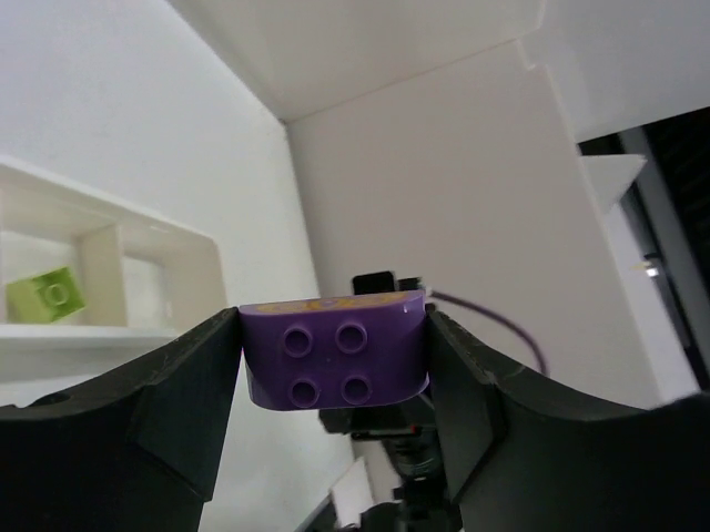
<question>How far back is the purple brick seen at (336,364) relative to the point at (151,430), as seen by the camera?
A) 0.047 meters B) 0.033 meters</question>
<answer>A</answer>
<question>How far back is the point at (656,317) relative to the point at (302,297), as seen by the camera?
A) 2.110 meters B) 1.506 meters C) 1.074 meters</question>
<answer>B</answer>
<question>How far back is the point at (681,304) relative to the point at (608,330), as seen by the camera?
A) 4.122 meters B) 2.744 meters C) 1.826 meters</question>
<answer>B</answer>
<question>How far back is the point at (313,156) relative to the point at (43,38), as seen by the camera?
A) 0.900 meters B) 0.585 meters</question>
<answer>B</answer>
